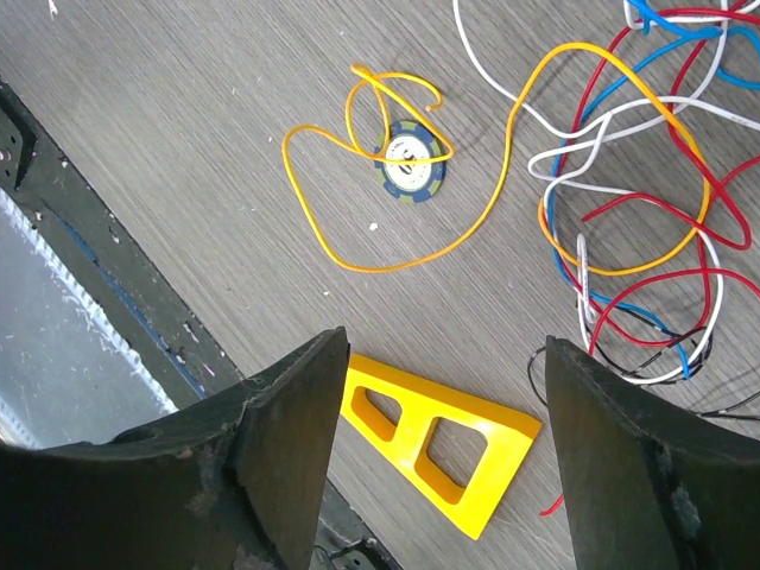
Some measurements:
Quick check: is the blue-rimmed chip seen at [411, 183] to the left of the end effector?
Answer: yes
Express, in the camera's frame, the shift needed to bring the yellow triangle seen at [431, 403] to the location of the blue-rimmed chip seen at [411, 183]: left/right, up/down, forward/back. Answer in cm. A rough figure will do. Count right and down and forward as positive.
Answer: -1, -12, -3
